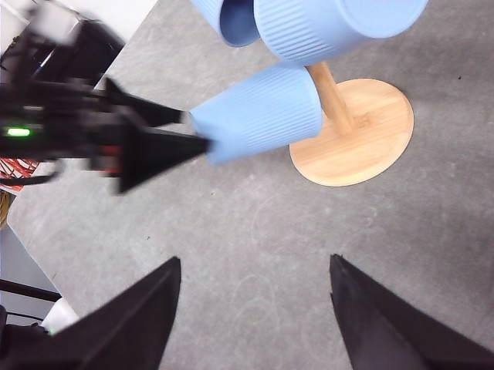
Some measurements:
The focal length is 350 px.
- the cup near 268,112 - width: 6.7cm
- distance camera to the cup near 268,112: 30.3cm
